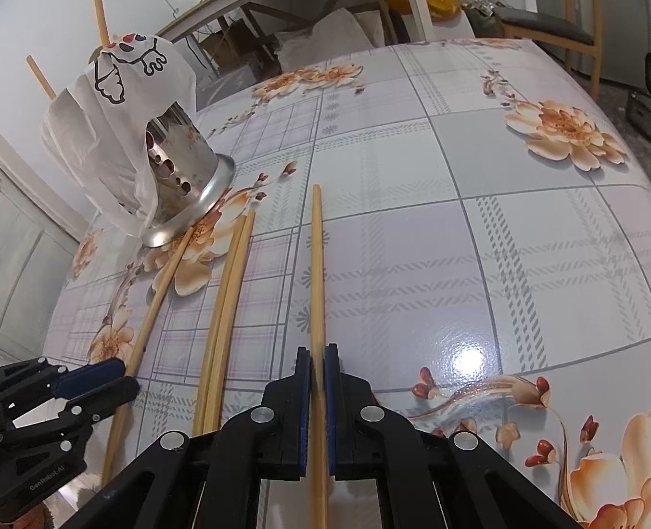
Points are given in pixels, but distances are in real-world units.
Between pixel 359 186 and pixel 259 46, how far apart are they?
6.511ft

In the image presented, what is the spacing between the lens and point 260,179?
23.1cm

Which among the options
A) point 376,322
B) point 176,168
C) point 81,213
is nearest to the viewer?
point 376,322

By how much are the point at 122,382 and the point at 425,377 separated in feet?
0.565

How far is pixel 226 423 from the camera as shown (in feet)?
0.223

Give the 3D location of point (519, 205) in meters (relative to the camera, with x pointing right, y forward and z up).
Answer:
(0.107, 0.136, 0.035)

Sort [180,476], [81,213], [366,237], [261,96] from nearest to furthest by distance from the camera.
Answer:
[180,476]
[366,237]
[261,96]
[81,213]

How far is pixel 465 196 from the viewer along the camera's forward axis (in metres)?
0.152

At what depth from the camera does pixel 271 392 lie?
0.089 metres

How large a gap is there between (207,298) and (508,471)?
0.177m

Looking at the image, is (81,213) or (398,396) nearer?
(398,396)

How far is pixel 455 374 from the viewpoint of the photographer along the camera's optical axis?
4.09 inches

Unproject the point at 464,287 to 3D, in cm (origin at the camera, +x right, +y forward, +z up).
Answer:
(6.3, 12.4, -0.9)

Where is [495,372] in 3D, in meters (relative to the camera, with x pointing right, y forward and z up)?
(0.068, 0.098, -0.042)

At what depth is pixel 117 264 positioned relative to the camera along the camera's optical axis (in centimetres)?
25.7

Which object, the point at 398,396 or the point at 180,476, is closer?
the point at 180,476

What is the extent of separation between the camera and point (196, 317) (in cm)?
17.0

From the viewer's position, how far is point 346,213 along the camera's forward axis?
6.85 inches

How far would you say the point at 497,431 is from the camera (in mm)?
84

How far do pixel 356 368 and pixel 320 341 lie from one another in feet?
0.071

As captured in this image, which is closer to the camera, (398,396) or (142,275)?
(398,396)

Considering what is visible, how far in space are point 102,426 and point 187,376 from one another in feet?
0.333

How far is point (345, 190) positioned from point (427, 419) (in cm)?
14.1
